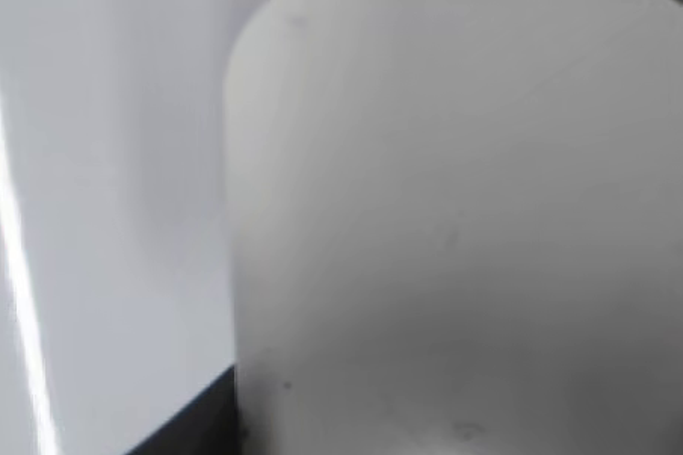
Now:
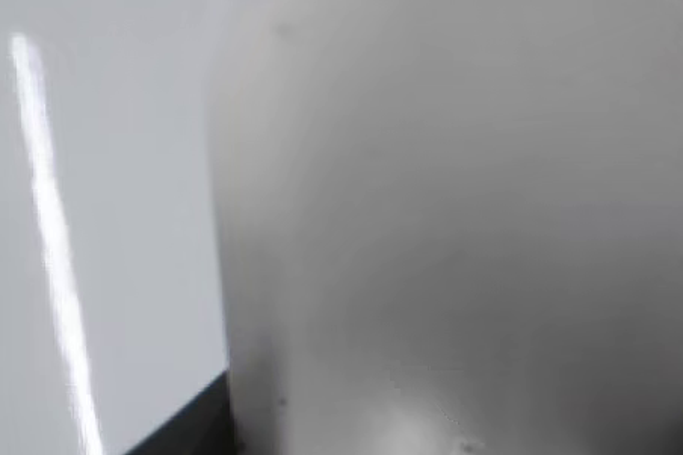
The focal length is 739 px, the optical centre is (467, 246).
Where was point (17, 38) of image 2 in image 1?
out of view
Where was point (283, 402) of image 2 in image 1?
moved
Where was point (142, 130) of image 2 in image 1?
out of view
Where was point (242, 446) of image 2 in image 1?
on the gripper
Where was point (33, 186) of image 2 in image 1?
out of view
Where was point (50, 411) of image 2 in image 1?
out of view
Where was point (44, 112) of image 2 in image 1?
out of view
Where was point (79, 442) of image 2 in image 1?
out of view
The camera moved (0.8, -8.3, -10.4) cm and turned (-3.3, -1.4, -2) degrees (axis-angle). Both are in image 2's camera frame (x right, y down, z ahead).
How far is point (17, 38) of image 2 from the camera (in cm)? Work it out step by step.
Match in image 1: out of view, so can't triangulate
Estimated depth ≈ 21.9 cm
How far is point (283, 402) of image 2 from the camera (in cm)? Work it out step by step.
Match in image 1: it moved, so can't triangulate
Estimated depth ≈ 9.8 cm
